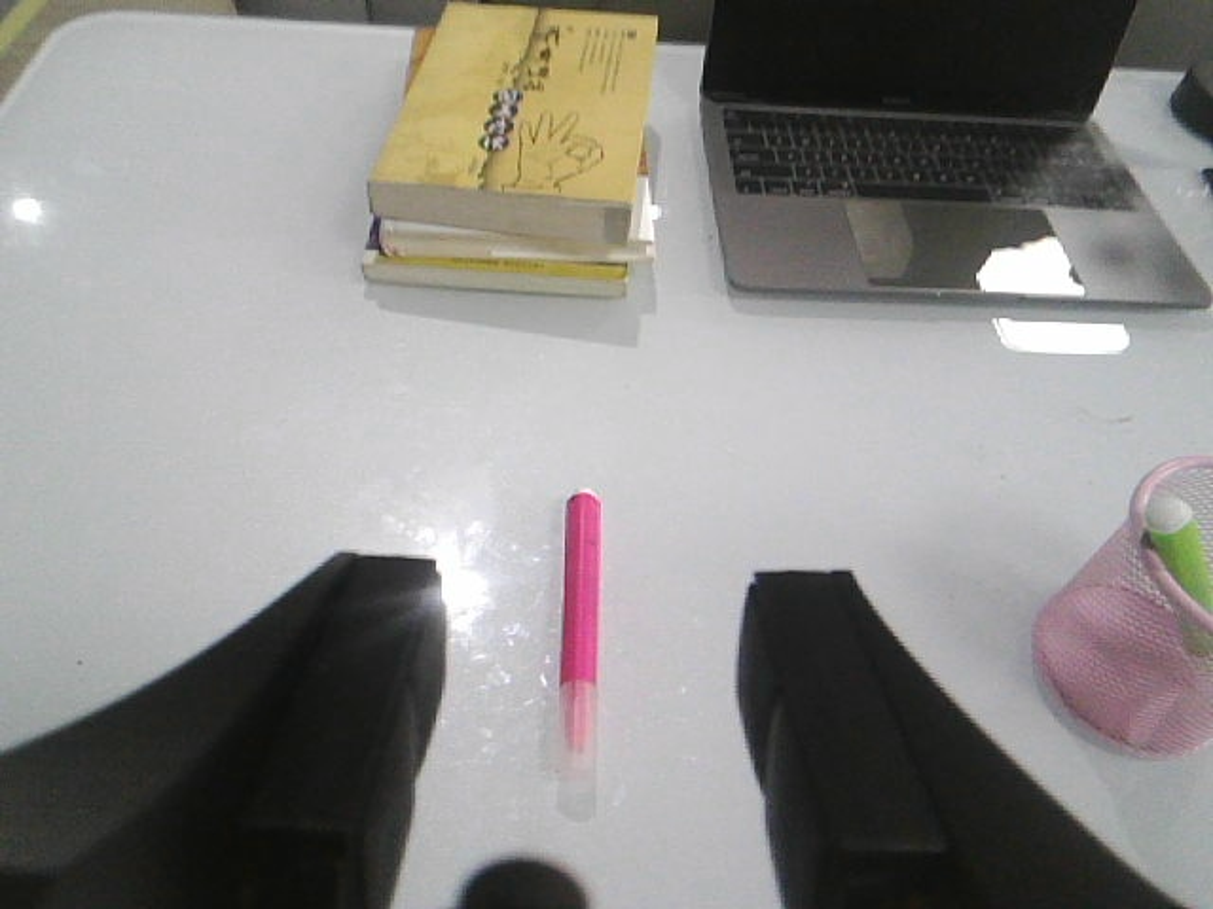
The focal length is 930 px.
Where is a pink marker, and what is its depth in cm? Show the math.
Location: (582, 512)
Edge pixels: (576, 777), (584, 491)
Size in pixels = sqrt((584 - 576)^2 + (777 - 491)^2) = 286 px
Real size ≈ 12.5 cm
Depth = focal length * real size / size in pixels = 930 * 12.5 / 286 = 40.6 cm
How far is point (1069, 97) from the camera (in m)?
0.696
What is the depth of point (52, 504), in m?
0.430
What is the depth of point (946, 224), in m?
0.603
